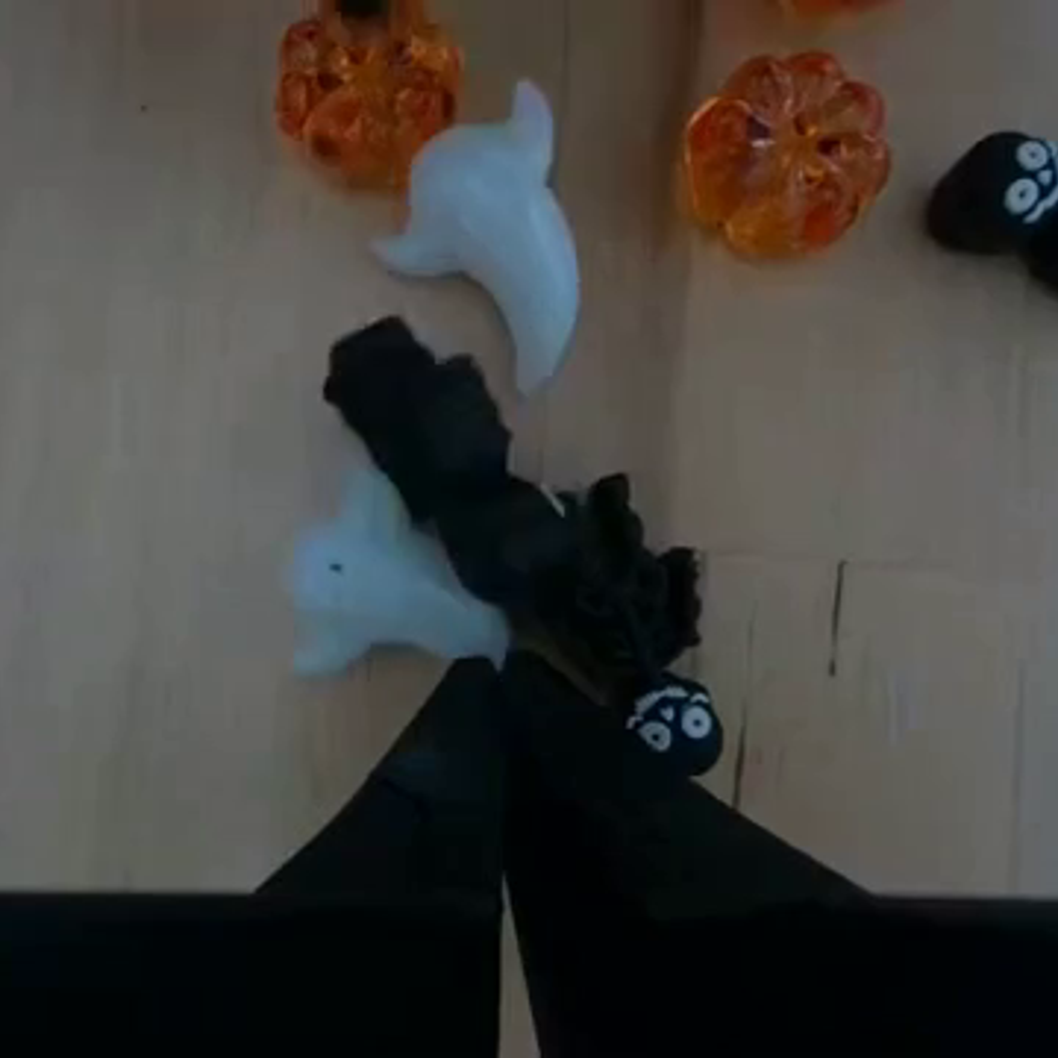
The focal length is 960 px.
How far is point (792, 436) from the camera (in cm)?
11.7
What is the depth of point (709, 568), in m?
0.116
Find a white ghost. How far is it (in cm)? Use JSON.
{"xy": [489, 230], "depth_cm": 11.2}
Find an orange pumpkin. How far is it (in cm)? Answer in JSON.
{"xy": [783, 145], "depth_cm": 11.2}
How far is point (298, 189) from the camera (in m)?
0.123
